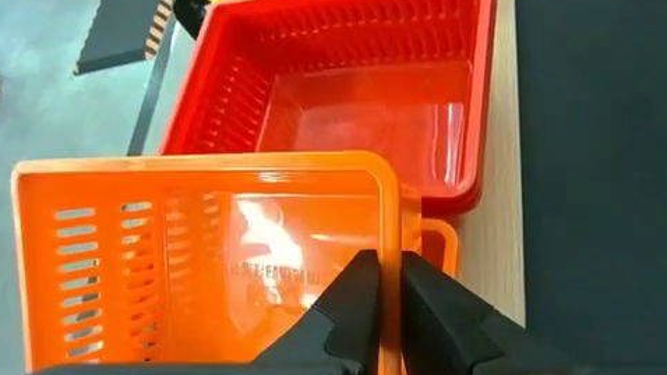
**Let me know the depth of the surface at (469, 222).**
22.5 cm

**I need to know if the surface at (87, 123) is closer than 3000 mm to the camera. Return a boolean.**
True

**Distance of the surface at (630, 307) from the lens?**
22.0 cm

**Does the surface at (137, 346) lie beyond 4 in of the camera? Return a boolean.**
True

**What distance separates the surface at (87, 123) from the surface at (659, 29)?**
210.8 cm

